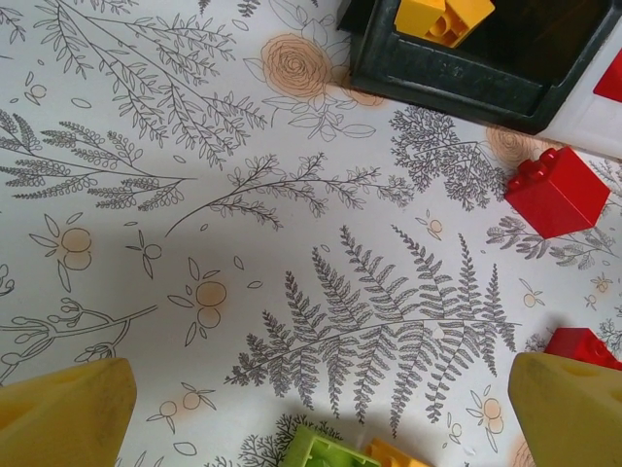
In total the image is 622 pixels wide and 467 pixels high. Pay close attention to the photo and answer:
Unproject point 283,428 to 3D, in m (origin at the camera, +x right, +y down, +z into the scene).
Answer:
(-0.013, 0.083, 0.161)

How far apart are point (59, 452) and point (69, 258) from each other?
0.329 ft

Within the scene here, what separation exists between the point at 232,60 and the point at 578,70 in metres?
0.18

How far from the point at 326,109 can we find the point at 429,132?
6.6cm

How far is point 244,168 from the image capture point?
0.18 m

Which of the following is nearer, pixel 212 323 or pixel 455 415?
pixel 212 323

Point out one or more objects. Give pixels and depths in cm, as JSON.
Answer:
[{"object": "black bin", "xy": [447, 73], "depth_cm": 18.8}]

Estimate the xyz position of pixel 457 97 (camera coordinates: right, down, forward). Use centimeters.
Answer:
(7.4, -7.0, 19.4)

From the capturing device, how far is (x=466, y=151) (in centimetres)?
23.2

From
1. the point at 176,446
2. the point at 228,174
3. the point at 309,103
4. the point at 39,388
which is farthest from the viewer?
the point at 309,103

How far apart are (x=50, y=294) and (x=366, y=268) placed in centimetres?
13.7

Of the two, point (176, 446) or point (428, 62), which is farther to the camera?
point (428, 62)

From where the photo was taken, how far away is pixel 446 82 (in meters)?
0.19

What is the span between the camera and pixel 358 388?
0.18m

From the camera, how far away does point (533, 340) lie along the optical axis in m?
0.21

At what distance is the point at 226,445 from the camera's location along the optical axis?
153 mm

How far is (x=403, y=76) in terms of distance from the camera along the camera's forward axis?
7.26 inches

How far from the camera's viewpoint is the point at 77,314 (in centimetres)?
14.7
